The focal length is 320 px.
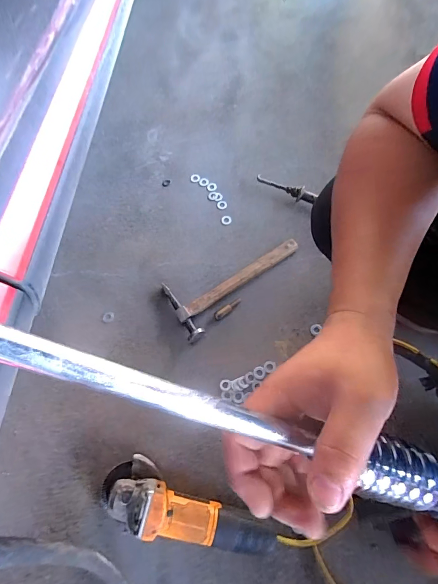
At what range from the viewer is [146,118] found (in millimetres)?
865

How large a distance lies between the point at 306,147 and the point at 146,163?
16.31 inches

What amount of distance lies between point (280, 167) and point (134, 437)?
0.702m

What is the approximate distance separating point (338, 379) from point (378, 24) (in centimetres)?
123.8

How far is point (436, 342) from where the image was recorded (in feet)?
2.156

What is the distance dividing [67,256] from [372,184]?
0.672 m

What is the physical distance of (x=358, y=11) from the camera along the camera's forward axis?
3.277 feet

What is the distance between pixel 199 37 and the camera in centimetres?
99.5

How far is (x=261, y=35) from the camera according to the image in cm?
97.9

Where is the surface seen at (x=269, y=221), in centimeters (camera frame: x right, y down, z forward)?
(11.9, -16.5, 75.4)

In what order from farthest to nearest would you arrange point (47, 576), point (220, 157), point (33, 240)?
point (220, 157), point (47, 576), point (33, 240)

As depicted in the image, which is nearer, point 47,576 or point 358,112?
point 47,576

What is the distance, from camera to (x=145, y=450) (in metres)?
0.591

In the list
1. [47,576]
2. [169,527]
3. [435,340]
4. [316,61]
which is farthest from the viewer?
[316,61]

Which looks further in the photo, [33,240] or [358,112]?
[358,112]

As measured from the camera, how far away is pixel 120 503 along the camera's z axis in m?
0.500

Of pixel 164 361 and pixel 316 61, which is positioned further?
pixel 316 61

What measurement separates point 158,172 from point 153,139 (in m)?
0.107

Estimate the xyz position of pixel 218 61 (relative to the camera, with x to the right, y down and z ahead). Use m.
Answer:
(-0.001, -0.688, 0.961)

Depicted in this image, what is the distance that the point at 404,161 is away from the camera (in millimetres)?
279

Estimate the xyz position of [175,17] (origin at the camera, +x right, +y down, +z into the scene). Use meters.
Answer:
(-0.141, -0.880, 1.033)

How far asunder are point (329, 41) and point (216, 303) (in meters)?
0.890

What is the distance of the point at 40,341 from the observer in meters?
0.149
